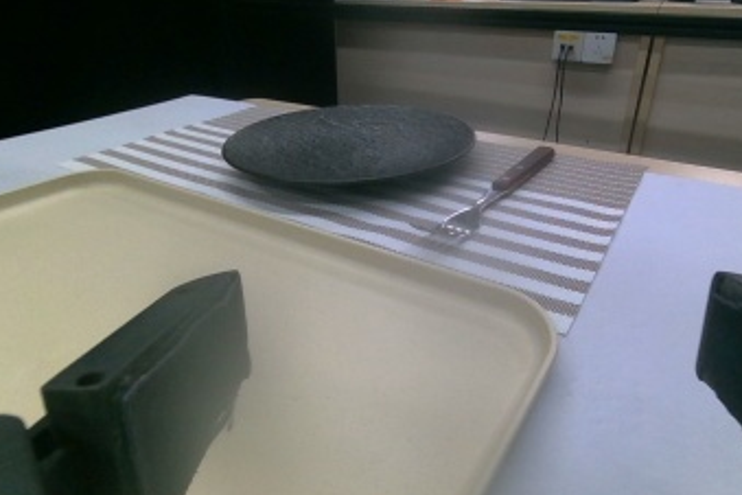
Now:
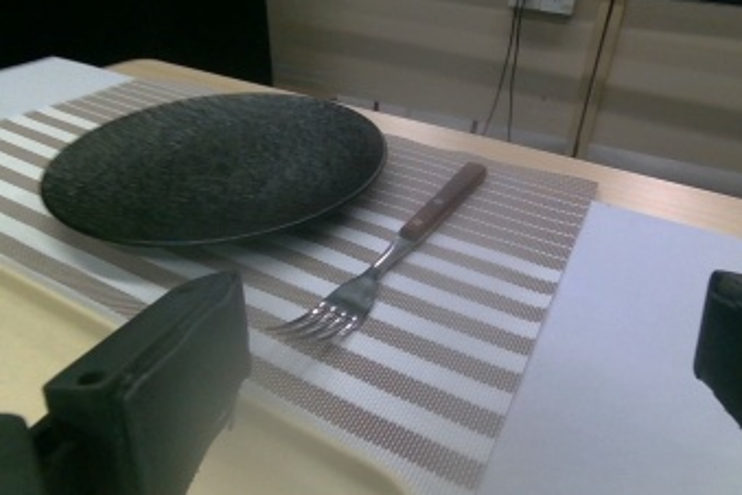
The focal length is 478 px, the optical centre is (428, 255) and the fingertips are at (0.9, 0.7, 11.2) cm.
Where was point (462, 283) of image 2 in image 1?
[545, 216]
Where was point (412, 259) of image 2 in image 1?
[504, 203]
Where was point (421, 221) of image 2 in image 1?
[508, 178]
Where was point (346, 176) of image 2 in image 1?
[445, 151]
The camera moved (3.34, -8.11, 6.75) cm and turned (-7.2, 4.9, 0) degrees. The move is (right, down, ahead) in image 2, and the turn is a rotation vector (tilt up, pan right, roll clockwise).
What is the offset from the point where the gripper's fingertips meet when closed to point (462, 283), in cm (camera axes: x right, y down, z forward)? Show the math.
Match in image 1: (545, 216)
Lens distortion: small
Corrected for the turn = (545, 216) rotated by (7.2, -4.9, 0) degrees = (504, 156)
Shift in y = 156 - 283 = -127 px
Pixels from centre = 156 - 255 = -99 px
Depth = (focal length · move down - pixels from centre · move ahead) / shift = (478 · (-8.11) - (-99) · 6.75) / (-127) = (-3876.58 - (-668.25)) / (-127) = -3208.33 / (-127) = 25.3 cm
Right of the camera = (x - centre x) · depth / focal length = (462 - 428) · 25.3 / 478 = 1.8 cm
Down from the camera = (y - centre y) · depth / focal length = (283 - 255) · 25.3 / 478 = 1.5 cm
From the fingertips = (right, down, depth) - fingertips = (1.8, 1.5, 25.3) - (0.9, 0.7, 11.2) = (0.9, 0.8, 14.1) cm
Is that point where the fingertips would close? no
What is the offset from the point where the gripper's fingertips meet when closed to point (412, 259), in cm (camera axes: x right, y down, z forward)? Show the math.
Match in image 1: (504, 203)
Lens distortion: small
Corrected for the turn = (504, 203) rotated by (7.2, -4.9, 0) degrees = (464, 142)
Shift in y = 142 - 259 = -117 px
Pixels from centre = 142 - 255 = -113 px
Depth = (focal length · move down - pixels from centre · move ahead) / shift = (478 · (-8.11) - (-113) · 6.75) / (-117) = (-3876.58 - (-762.75)) / (-117) = -3113.83 / (-117) = 26.6 cm
Right of the camera = (x - centre x) · depth / focal length = (412 - 428) · 26.6 / 478 = -0.9 cm
Down from the camera = (y - centre y) · depth / focal length = (259 - 255) · 26.6 / 478 = 0.2 cm
From the fingertips = (right, down, depth) - fingertips = (-0.9, 0.2, 26.6) - (0.9, 0.7, 11.2) = (-1.8, -0.5, 15.4) cm
Is that point where the fingertips would close? no
